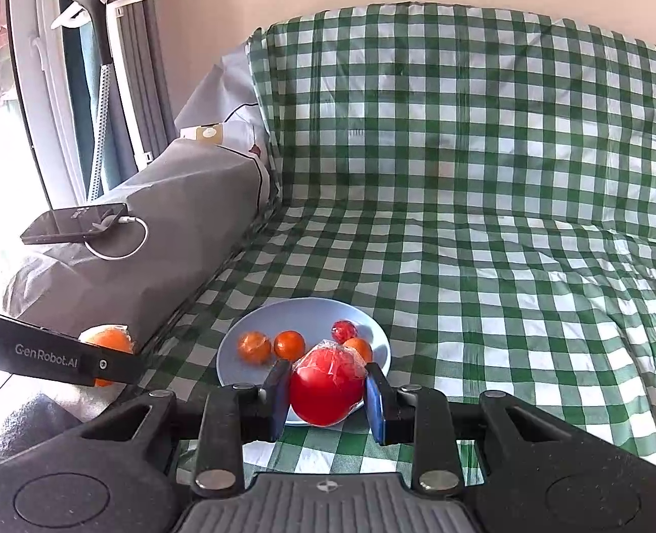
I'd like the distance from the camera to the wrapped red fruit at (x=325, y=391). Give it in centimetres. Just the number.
12.1
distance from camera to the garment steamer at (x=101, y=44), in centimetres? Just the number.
65.5
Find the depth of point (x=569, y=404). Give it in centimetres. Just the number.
34.4
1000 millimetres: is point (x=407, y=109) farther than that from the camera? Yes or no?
No.
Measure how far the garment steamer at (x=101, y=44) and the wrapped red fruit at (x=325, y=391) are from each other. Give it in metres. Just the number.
0.941
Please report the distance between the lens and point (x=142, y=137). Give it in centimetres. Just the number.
87.0
